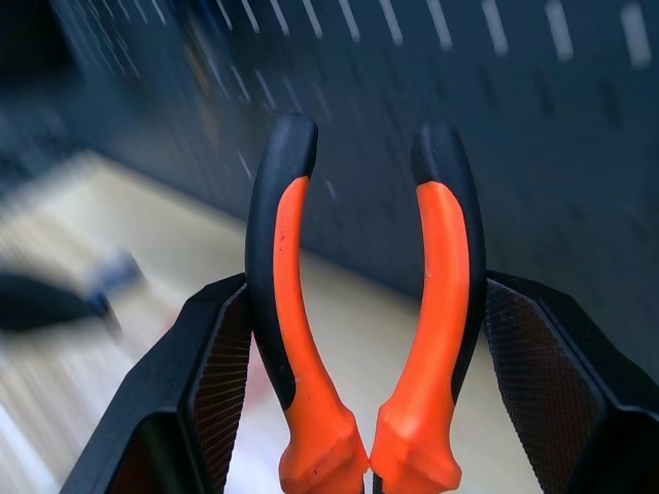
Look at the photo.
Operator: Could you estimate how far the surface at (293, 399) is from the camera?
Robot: That's 8.0 centimetres.
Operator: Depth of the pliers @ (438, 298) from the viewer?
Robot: That's 8.4 centimetres.
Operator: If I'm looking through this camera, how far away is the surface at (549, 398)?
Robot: It's 6.8 centimetres away.
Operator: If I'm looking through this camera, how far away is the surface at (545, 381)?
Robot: Around 6.9 centimetres.
